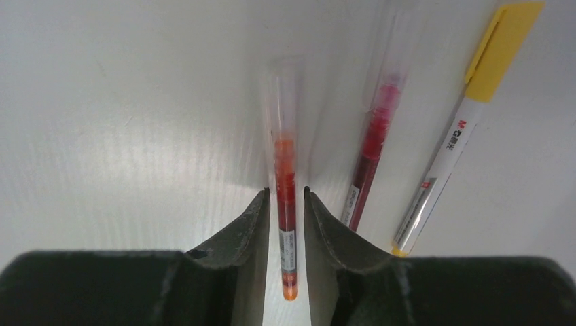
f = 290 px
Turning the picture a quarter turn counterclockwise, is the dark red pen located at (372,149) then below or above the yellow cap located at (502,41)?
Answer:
below
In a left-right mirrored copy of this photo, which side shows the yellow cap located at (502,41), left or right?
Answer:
left
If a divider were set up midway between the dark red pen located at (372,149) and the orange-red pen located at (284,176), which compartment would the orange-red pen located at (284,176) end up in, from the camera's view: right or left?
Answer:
left
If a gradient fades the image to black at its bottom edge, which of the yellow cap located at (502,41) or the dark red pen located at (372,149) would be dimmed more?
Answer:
the dark red pen
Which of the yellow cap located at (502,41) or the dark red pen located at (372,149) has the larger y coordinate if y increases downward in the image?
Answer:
the dark red pen
